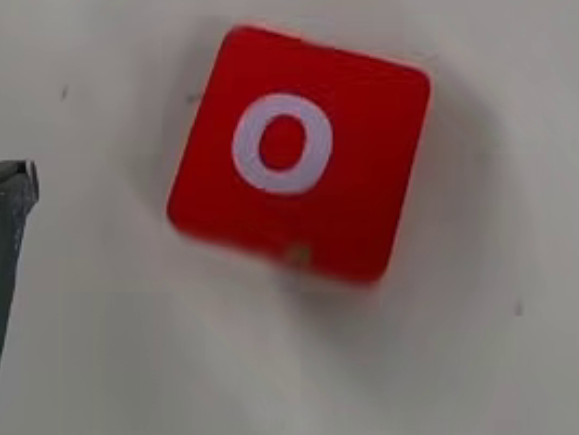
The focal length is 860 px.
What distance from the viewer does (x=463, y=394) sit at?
0.126 meters

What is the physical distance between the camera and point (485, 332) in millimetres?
128

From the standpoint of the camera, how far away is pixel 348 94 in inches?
4.93

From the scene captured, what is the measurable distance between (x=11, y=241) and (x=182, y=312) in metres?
0.037

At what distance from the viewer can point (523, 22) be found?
137mm

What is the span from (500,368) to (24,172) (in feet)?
0.237

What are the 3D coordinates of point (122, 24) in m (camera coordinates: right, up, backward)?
(-0.028, 0.032, -0.138)

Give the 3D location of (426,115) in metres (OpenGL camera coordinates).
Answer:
(0.022, 0.016, -0.134)

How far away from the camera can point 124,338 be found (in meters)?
0.128

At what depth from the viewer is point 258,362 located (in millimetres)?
128

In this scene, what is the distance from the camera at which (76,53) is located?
13.7cm

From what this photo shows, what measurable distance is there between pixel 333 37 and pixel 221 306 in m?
0.046

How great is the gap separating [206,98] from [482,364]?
2.21 inches

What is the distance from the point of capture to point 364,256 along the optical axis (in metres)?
0.121

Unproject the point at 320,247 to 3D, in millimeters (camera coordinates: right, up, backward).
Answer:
(4, -4, -122)

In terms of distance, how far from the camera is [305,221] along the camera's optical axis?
0.401ft
